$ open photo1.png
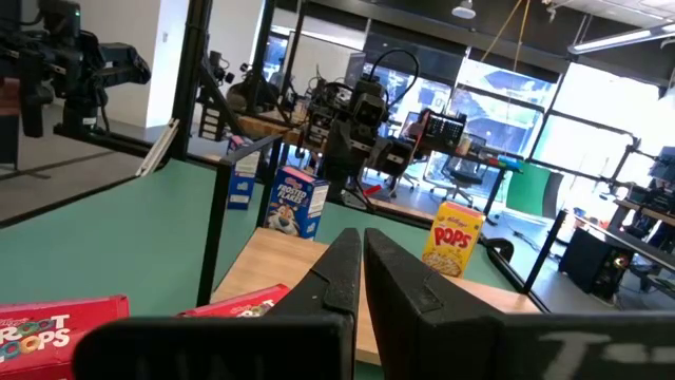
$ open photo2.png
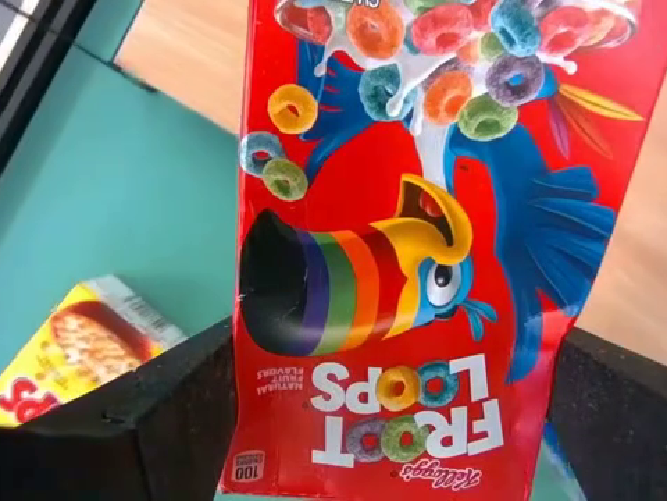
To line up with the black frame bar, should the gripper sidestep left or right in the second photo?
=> Left
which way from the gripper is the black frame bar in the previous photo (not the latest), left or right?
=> Left
